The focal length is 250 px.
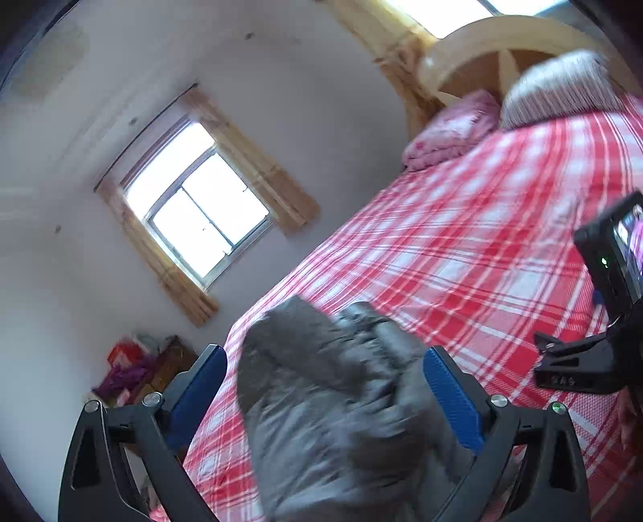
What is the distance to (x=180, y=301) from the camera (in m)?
1.99

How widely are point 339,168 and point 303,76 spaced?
1092mm

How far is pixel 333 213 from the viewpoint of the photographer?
85.97 inches

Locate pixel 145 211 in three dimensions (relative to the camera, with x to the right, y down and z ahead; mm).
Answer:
(-1772, -661, 1942)

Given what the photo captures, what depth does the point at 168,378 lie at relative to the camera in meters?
1.59

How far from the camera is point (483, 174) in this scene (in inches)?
22.44

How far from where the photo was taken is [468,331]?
272mm

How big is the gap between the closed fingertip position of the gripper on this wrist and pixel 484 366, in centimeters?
20.6

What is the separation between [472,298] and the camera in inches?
12.13

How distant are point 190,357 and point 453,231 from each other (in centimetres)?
237.9

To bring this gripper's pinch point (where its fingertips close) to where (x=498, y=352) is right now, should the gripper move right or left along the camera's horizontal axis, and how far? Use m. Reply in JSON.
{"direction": "right", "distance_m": 0.194}

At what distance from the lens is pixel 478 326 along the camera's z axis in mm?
265

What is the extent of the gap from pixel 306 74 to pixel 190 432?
276.2cm

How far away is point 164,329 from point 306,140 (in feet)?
7.50

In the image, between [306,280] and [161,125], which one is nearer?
[306,280]

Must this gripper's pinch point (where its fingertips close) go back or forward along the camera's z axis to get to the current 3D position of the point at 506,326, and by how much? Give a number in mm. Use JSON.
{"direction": "forward", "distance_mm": 98}

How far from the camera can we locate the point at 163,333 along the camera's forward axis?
2077 mm

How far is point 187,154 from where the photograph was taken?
193.6cm

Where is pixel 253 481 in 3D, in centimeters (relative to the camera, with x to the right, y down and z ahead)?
(-11.6, 34.1, 29.6)

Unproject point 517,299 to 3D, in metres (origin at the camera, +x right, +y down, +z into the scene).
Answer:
(0.244, 0.028, 0.240)

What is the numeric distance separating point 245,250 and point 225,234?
269 mm

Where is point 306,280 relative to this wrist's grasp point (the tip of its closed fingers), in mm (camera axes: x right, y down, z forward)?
(-68, -23, 913)

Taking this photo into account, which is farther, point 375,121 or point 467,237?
point 375,121

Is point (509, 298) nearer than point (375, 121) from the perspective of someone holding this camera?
Yes

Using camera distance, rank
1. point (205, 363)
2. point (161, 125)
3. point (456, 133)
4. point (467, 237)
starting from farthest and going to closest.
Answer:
point (161, 125) > point (456, 133) > point (467, 237) > point (205, 363)

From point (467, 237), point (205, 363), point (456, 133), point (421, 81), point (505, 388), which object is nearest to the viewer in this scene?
point (205, 363)

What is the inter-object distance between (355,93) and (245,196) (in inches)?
54.51
